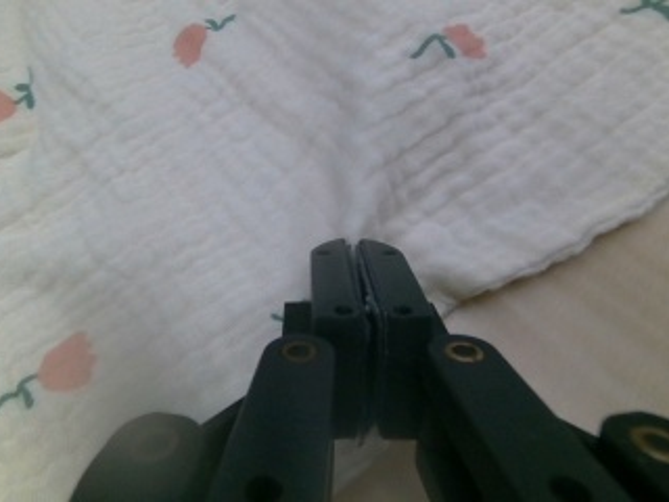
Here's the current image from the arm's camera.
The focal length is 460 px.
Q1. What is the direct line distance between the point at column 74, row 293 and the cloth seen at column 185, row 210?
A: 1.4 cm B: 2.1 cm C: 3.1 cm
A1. C

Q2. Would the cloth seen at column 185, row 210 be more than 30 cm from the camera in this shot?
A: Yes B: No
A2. B

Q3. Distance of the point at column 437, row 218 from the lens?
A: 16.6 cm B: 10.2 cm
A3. B

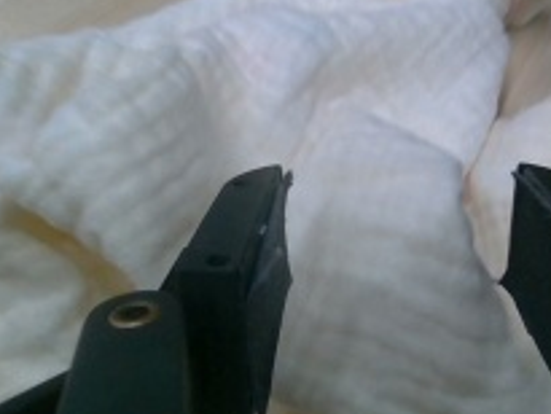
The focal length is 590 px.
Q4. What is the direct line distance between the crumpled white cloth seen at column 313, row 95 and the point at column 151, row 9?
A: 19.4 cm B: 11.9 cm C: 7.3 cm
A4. C

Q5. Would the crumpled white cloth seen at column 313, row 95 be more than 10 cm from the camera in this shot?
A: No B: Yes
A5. B

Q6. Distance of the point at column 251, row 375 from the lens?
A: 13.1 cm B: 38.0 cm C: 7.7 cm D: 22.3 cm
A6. C

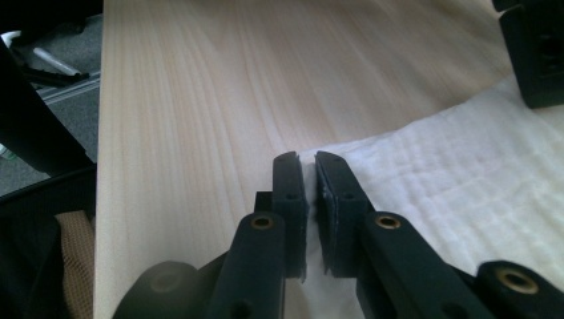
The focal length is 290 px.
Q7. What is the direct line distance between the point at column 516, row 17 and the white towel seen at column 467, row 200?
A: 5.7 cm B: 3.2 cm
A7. A

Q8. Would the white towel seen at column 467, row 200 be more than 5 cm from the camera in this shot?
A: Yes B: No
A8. A

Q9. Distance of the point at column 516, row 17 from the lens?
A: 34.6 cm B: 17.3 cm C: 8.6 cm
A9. C

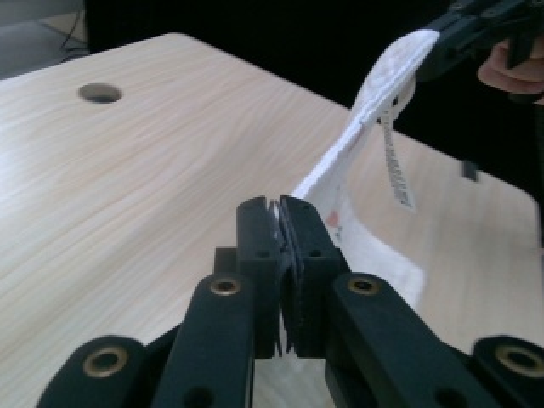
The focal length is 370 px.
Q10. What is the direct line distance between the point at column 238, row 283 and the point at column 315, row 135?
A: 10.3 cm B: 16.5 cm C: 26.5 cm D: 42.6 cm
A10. D

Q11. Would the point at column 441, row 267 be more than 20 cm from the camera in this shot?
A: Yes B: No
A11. A

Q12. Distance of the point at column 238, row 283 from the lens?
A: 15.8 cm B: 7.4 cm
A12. B

